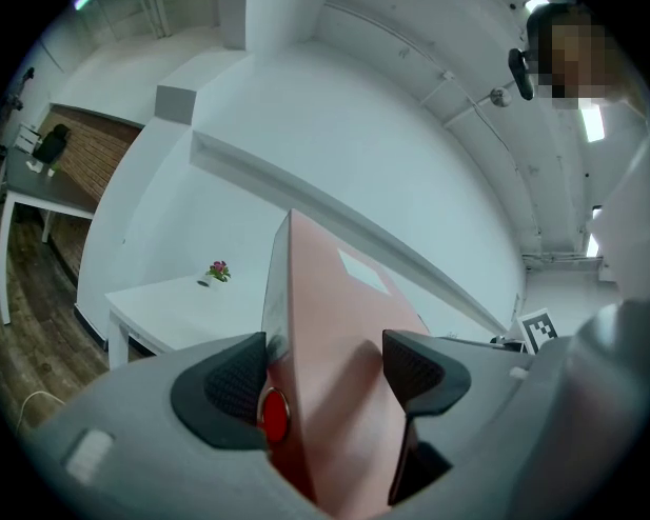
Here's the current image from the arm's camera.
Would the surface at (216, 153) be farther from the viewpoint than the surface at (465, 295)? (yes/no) no
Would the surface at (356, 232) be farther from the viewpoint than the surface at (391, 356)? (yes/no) yes
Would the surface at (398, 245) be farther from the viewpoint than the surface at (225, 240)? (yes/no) yes
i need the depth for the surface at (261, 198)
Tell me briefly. Looks like 0.932 meters.
